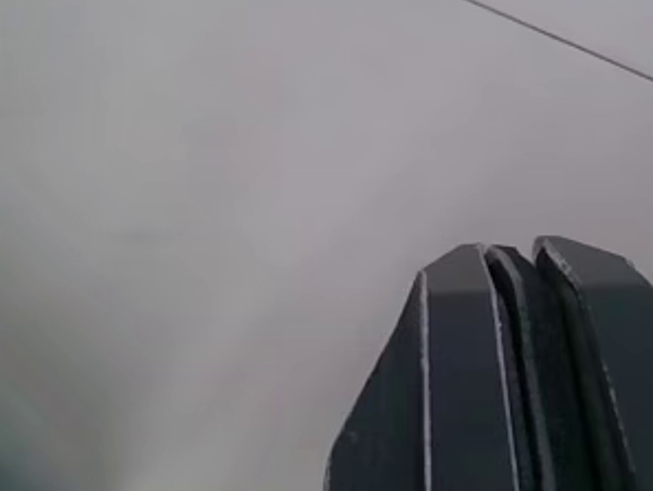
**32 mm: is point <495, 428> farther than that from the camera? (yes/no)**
yes

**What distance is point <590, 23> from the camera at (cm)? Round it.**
22 cm

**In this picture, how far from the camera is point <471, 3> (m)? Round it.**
0.23 m

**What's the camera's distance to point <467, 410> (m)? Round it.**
0.06 m

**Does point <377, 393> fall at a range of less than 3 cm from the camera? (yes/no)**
no

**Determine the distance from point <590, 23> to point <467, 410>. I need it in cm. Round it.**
18 cm

